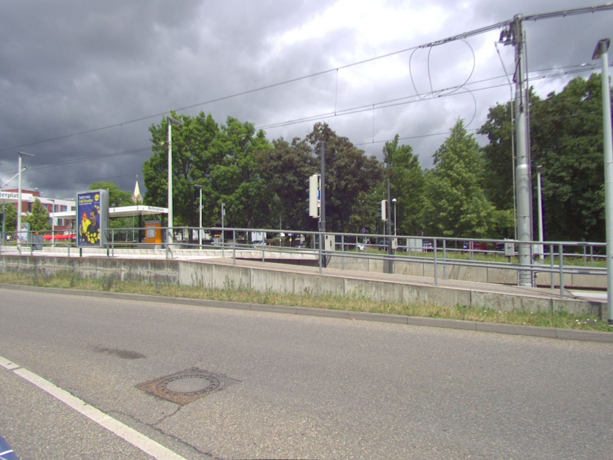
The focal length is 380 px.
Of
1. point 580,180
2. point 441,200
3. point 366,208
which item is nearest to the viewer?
point 441,200

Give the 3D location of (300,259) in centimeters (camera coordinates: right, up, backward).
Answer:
(-30, -137, -1848)

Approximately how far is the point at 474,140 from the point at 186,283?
21.1 metres

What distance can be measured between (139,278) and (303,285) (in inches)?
207

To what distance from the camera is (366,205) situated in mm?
34915

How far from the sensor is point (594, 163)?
24.1m

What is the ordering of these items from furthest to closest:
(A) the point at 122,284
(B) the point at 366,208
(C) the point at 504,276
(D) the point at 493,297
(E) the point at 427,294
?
(B) the point at 366,208 → (C) the point at 504,276 → (A) the point at 122,284 → (E) the point at 427,294 → (D) the point at 493,297

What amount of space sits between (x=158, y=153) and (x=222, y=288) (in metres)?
27.1

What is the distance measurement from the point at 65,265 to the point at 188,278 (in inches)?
222

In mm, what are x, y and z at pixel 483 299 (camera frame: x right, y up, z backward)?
(3077, -1178, -6938)

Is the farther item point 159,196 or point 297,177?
point 159,196

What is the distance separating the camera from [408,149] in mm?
34153

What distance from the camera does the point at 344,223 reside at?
26.9 metres

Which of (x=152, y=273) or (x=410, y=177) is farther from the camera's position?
(x=410, y=177)

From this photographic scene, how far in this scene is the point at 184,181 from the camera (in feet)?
107

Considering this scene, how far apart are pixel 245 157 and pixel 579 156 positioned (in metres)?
24.1

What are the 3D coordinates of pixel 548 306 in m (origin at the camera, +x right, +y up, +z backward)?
(3.90, -1.21, -6.51)

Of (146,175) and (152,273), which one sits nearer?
(152,273)

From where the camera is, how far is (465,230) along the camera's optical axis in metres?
24.0

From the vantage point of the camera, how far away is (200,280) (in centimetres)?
980

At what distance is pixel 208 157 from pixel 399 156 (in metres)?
16.4

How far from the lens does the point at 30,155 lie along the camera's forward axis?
1488cm

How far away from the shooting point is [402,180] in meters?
31.7
